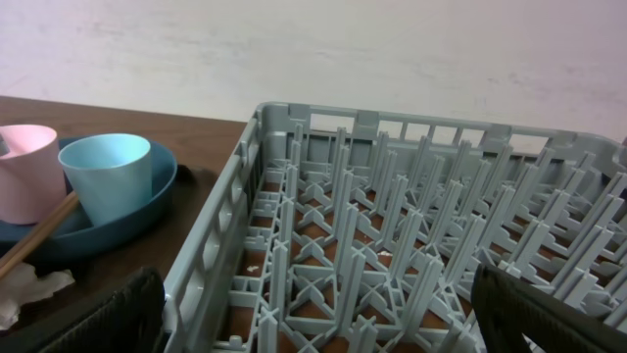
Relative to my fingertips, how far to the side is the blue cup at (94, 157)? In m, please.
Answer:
Left by 0.218 m.
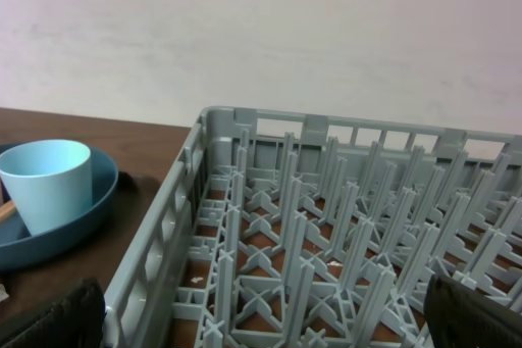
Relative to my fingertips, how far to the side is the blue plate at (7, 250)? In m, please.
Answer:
Left by 0.200 m.
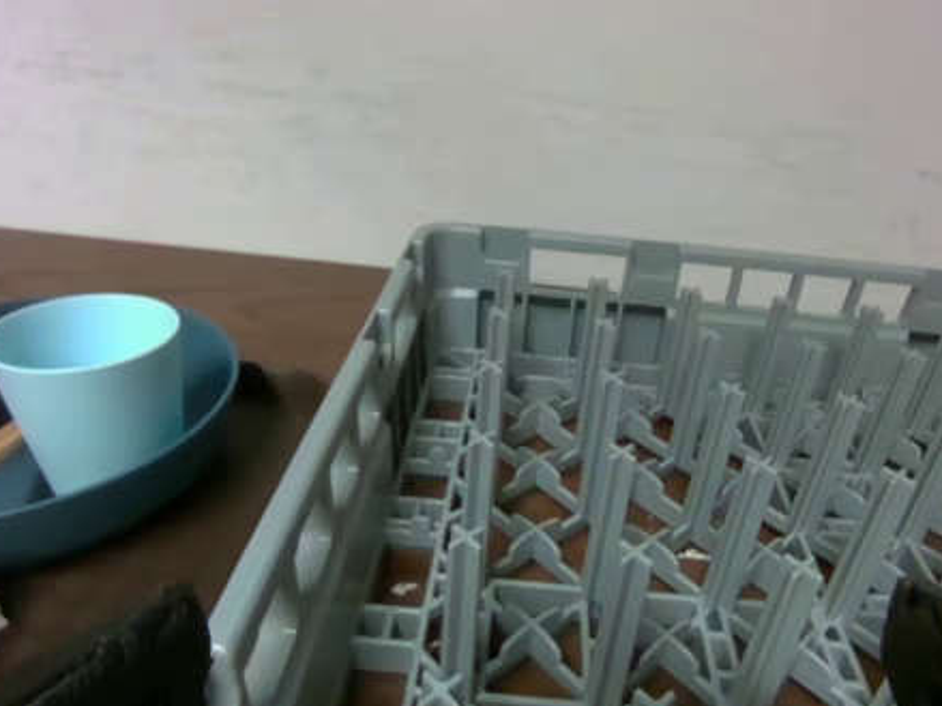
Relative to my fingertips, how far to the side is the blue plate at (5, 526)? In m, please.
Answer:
Left by 0.200 m.
